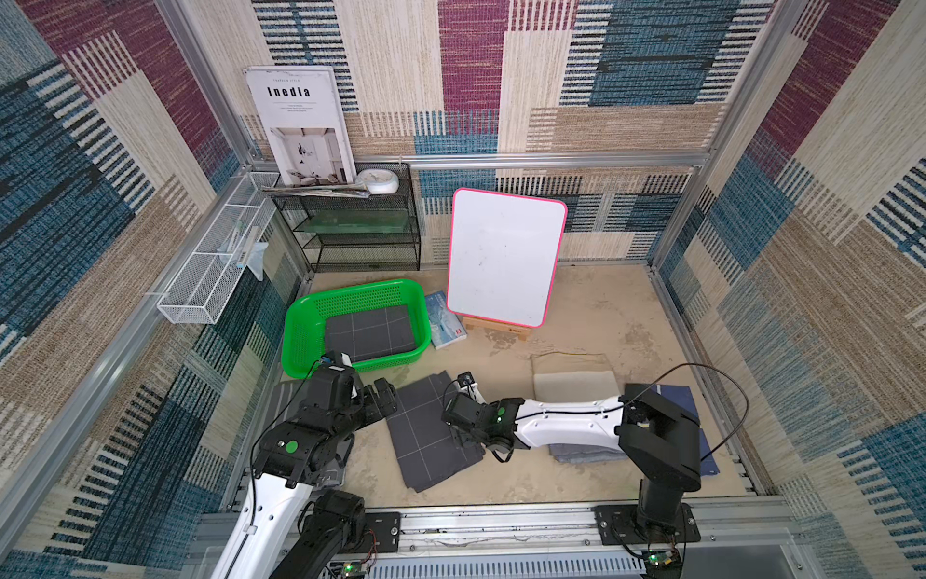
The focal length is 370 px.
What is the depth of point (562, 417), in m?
0.547
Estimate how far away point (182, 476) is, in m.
0.724
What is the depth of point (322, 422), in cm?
52.3
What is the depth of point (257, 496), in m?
0.443
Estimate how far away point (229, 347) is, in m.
0.870
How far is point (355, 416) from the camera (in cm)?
60.8
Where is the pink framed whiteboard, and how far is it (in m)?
(487, 261), 0.956 m
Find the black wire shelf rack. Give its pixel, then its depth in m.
(378, 231), 0.953 m
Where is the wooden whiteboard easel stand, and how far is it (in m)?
(523, 333), 0.999 m
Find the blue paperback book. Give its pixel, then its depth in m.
(448, 329), 1.046 m
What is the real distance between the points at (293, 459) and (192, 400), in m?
0.451
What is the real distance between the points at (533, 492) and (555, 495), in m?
0.048
